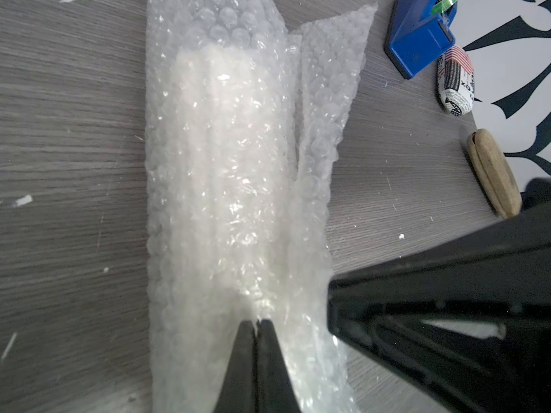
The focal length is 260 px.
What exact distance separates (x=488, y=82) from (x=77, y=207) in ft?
2.584

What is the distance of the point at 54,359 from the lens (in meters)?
0.107

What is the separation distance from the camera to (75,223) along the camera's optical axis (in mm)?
118

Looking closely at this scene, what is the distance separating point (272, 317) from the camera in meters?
0.135

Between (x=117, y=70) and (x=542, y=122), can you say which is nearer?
(x=117, y=70)

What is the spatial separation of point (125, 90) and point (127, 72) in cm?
1.1

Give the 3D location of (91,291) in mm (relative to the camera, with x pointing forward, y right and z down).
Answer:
(118, -88, 38)

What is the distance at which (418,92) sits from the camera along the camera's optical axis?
1.379 feet

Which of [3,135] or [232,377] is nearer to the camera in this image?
[232,377]

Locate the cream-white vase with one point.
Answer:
(227,146)

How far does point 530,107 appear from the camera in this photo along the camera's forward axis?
22.21 inches

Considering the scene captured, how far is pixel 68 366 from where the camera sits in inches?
4.30

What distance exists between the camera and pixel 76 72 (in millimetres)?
126

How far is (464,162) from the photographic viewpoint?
1.599ft

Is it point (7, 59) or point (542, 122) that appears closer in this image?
point (7, 59)

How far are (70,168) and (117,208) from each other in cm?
2.9

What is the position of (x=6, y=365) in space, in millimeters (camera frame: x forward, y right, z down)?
(97, -108, 60)

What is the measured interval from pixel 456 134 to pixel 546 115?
0.698 ft
